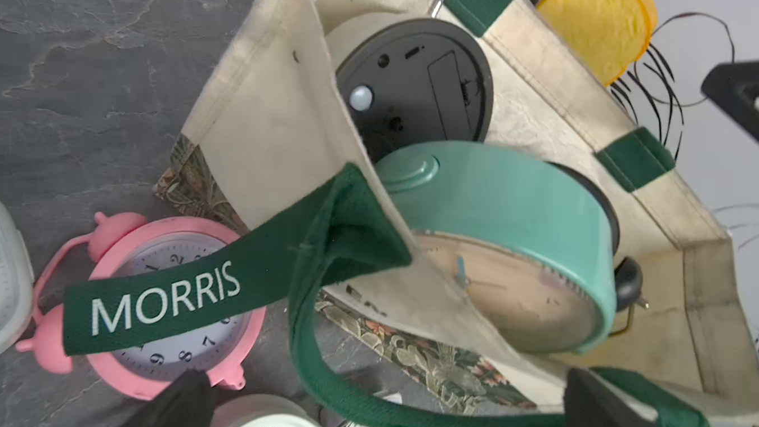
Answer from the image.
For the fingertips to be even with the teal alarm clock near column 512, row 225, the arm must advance 5 cm.
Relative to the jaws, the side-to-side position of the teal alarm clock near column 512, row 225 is 4 cm right.
